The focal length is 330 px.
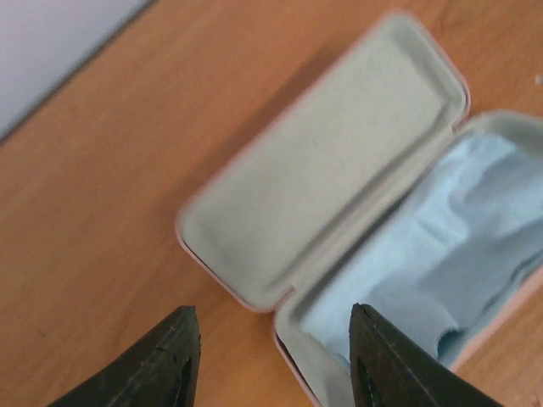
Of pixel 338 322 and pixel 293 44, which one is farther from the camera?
pixel 293 44

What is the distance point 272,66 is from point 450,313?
0.596ft

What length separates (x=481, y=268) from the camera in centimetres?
13.7

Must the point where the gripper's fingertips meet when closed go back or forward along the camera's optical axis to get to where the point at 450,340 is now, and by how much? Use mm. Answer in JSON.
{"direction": "forward", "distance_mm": 29}

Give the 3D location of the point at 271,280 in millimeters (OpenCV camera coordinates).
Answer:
(2, 40, 175)

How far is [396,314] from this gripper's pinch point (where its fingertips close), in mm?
76

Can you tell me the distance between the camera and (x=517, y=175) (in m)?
0.146

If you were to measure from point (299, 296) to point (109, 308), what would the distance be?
121 millimetres

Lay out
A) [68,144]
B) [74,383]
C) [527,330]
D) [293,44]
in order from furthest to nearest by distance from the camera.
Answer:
1. [68,144]
2. [293,44]
3. [74,383]
4. [527,330]

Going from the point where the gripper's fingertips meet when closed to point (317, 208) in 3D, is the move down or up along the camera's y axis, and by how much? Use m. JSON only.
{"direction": "up", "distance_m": 0.033}

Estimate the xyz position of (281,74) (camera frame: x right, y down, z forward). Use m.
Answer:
(0.008, -0.088, 0.223)

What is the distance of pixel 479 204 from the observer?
150 mm

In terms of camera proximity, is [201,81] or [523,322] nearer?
[523,322]

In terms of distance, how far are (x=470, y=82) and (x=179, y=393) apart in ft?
0.705

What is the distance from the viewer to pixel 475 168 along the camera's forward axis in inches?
6.39

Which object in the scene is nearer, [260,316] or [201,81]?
[260,316]

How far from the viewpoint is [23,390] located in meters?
0.200

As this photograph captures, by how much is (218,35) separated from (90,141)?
123 mm

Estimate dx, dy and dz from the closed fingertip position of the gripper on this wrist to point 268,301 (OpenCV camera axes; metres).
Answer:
(-0.001, 0.015, 0.076)

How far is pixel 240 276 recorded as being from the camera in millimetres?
170

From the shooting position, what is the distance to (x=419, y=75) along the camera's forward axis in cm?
17.9

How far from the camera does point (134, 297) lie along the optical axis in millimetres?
201

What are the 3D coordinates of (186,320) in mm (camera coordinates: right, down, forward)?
(-22, 32, 90)

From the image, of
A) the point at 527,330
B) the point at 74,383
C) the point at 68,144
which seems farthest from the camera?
the point at 68,144

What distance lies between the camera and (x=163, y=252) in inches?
8.08

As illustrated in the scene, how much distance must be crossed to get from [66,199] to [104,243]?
0.049 metres

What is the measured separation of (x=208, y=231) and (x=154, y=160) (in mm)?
89
